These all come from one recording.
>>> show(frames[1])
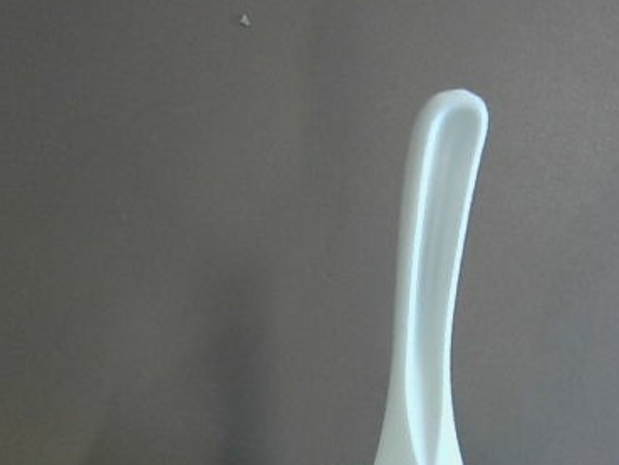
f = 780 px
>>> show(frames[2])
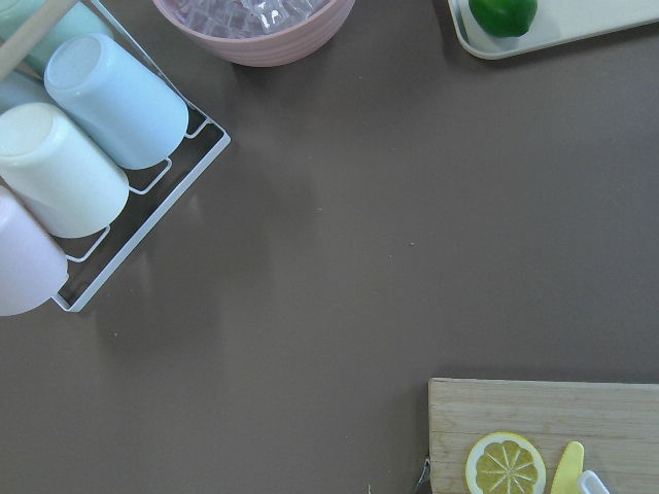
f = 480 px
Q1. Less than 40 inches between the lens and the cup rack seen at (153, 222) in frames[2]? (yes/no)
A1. yes

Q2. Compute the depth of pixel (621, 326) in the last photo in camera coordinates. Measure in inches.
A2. Approximately 15.3 inches.

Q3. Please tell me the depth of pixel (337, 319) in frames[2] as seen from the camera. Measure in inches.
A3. 16.6 inches from the camera.

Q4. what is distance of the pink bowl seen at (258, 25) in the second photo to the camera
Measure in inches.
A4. I'd say 16.4 inches.

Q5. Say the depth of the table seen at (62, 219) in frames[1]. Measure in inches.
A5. I'd say 9.7 inches.

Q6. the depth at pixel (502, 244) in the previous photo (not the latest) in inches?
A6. Close to 10.6 inches.

